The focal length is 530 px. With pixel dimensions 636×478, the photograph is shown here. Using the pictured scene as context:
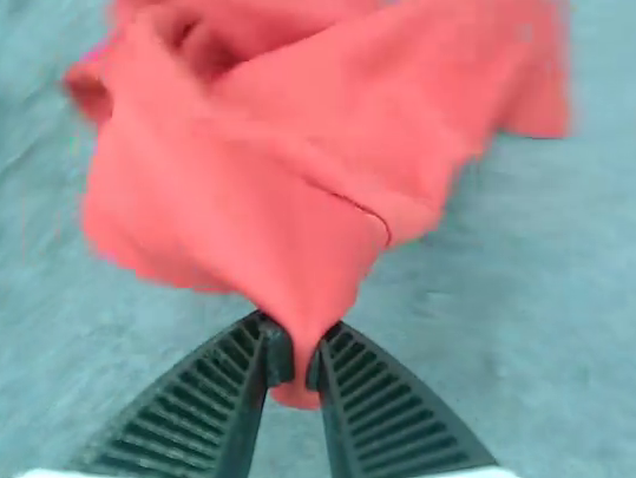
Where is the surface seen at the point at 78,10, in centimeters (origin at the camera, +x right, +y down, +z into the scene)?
(-13.1, -12.5, 29.3)

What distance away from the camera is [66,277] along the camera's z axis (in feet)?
0.941

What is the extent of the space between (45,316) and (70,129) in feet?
0.328

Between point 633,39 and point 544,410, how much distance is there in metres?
0.289

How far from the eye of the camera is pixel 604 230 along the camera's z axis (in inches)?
15.73

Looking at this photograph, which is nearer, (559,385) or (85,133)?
(85,133)

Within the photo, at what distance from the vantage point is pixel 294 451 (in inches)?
12.41

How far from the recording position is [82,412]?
28.5cm

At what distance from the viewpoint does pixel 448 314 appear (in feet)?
1.154

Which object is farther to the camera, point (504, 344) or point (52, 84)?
point (504, 344)

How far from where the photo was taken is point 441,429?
9.2cm

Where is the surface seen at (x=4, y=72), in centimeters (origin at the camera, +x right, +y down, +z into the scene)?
(-16.4, -8.7, 28.0)

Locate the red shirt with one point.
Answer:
(300, 161)

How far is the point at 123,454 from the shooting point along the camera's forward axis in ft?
0.276

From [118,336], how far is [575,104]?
0.349m

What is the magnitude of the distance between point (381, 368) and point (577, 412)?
336 mm

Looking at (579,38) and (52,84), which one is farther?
(579,38)

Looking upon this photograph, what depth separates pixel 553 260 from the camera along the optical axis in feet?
1.259
